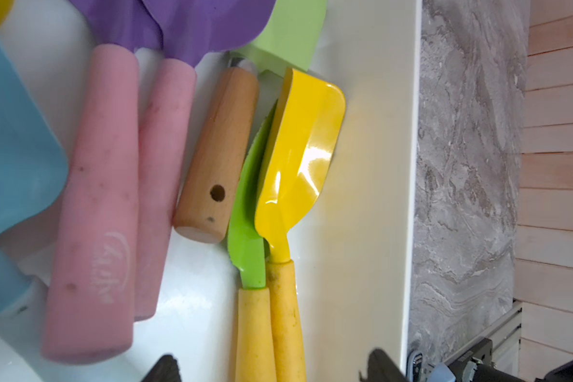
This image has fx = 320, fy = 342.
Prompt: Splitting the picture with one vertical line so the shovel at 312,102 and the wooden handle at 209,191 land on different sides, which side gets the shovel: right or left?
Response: right

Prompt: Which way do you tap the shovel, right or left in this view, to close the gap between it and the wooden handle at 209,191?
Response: left

